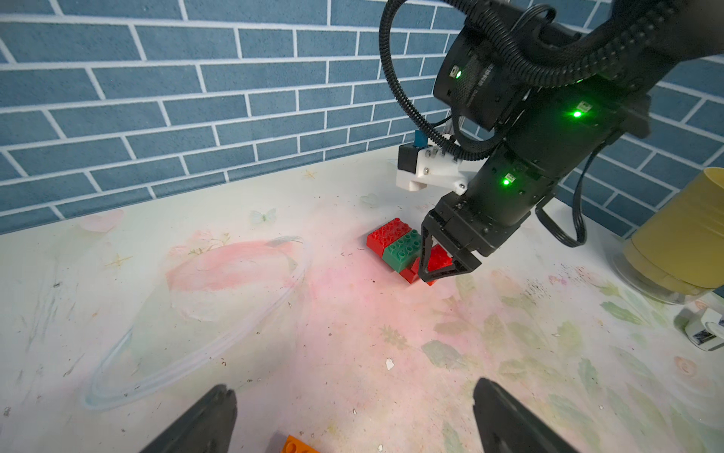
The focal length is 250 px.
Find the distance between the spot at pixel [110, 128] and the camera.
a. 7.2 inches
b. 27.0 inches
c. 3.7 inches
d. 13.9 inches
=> d
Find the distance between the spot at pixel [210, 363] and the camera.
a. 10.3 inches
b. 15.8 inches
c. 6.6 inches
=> a
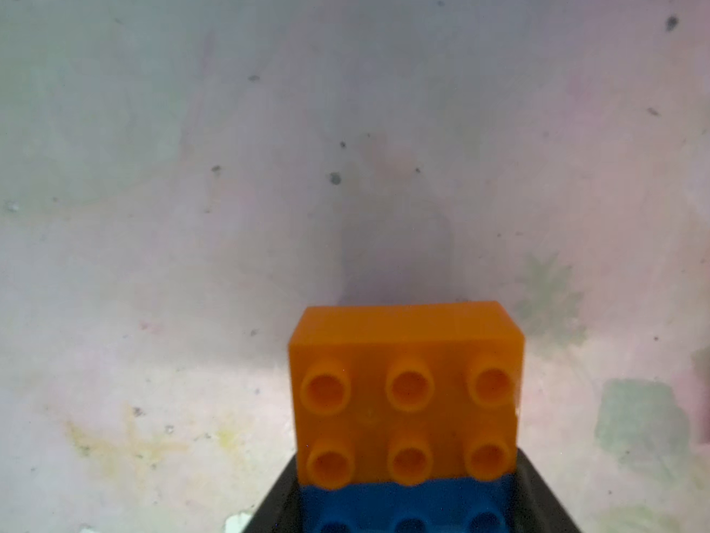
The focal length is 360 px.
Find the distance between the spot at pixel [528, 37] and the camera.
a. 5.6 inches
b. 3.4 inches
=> b
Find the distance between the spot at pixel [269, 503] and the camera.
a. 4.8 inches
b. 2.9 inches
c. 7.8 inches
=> b
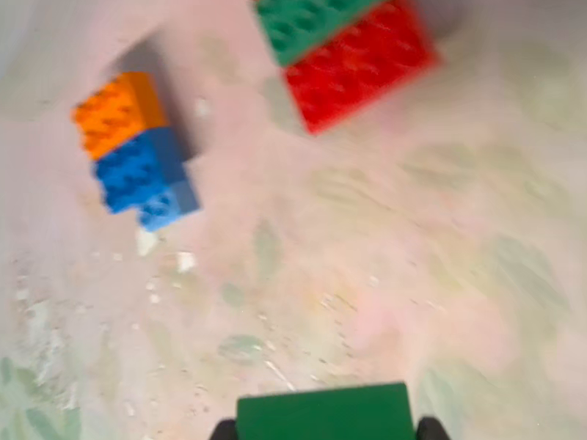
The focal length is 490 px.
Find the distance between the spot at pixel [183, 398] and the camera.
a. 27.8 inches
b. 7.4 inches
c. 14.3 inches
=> c
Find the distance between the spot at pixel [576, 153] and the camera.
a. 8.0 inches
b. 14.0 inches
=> a
